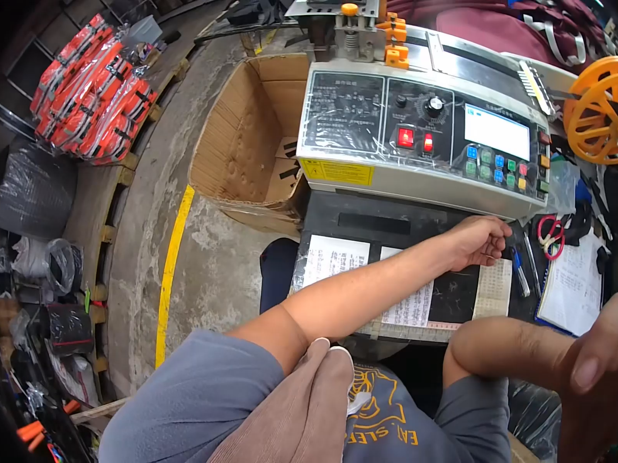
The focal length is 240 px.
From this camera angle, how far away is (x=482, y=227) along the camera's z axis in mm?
276

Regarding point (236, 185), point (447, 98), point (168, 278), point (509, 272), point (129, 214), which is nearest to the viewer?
point (447, 98)

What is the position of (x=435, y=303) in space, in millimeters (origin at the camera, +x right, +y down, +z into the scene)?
(212, 121, 346)

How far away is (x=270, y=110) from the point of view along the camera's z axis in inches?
29.89

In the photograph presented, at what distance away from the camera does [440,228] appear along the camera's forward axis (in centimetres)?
37.3

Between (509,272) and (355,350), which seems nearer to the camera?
(509,272)

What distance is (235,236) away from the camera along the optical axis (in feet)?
3.909

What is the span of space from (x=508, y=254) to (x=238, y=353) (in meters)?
0.473

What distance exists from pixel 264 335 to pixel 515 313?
0.442 metres

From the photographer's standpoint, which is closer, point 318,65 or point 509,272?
point 318,65

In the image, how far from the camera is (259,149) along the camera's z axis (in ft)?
2.529

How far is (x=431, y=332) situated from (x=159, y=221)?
5.016 feet

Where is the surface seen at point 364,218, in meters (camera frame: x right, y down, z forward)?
(0.095, -0.023, 0.400)

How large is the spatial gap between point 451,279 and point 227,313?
1079 millimetres

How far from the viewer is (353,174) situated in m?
0.328

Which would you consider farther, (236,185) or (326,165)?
(236,185)

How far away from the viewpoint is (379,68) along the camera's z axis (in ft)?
0.867

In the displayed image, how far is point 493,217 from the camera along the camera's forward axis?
322 millimetres

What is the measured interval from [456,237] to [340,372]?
24.2 centimetres

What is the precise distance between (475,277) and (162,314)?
150.7 cm

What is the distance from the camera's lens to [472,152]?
250mm

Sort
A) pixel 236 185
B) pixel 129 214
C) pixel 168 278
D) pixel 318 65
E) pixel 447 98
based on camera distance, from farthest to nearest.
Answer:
pixel 129 214
pixel 168 278
pixel 236 185
pixel 318 65
pixel 447 98

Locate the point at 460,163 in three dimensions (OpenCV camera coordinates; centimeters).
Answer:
(19.8, -9.2, 25.7)
